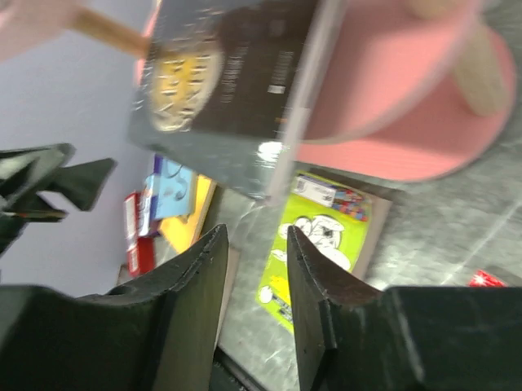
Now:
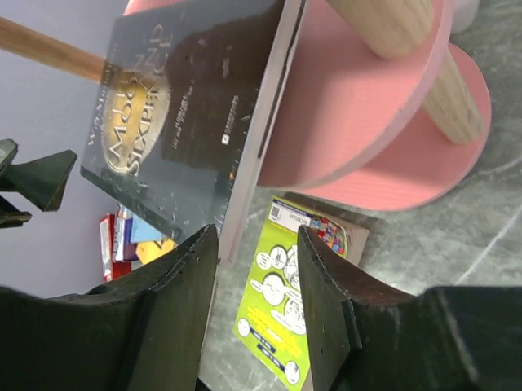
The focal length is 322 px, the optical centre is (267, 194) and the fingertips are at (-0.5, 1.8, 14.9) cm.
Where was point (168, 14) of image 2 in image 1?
out of view
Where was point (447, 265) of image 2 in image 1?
[466, 232]
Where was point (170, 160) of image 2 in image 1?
[221, 114]
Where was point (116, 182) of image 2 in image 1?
[163, 141]
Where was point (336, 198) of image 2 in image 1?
[360, 170]
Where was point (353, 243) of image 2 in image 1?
[377, 212]
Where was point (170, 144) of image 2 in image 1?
[222, 100]
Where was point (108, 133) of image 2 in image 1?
[156, 98]
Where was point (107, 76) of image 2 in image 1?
[154, 47]
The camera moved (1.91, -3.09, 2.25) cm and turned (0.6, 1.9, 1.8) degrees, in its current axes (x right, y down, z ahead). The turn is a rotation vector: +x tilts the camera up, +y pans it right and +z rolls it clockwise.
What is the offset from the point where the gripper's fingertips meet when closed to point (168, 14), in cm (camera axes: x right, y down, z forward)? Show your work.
Same point in image 1: out of view, so can't triangulate
Estimated depth ≈ 22.3 cm
Right of the camera ≈ -7.0 cm
Down from the camera ≈ -12.6 cm
Offset = (right, down, depth) - fingertips = (-7.0, -12.6, 22.3) - (-0.5, 1.8, 14.9) = (-6.5, -14.4, 7.4) cm
Between the fingers? no
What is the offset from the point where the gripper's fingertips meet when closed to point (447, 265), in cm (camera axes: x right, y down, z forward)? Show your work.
Same point in image 1: (466, 232)
Lens distortion: small
Corrected for the turn = (466, 232) rotated by (-0.6, -1.9, -1.8) degrees = (453, 229)
Shift in y = 229 - 265 = -36 px
Pixels from centre = 229 - 194 = 35 px
Depth = (focal length × move down - pixels from centre × move ahead) / shift = (322 × (-3.09) - 35 × 2.25) / (-36) = (-994.98 - 78.75) / (-36) = -1073.73 / (-36) = 29.8 cm
Right of the camera ≈ 16.9 cm
Down from the camera ≈ 6.6 cm
Offset = (right, down, depth) - fingertips = (16.9, 6.6, 29.8) - (-0.5, 1.8, 14.9) = (17.4, 4.8, 14.9) cm
Between the fingers? no
